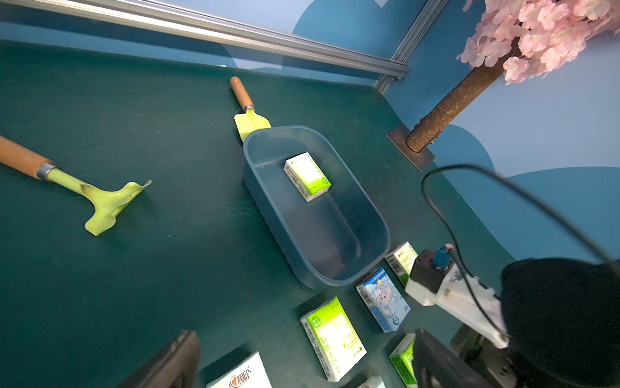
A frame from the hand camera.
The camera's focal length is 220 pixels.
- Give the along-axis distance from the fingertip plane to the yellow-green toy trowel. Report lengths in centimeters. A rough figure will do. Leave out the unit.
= 36
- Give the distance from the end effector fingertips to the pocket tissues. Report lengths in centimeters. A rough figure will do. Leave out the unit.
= 28
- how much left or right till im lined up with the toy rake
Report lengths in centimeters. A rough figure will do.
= left: 22
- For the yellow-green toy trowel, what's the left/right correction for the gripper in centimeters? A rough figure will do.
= left: 10
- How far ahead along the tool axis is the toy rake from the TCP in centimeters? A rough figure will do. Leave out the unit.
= 15
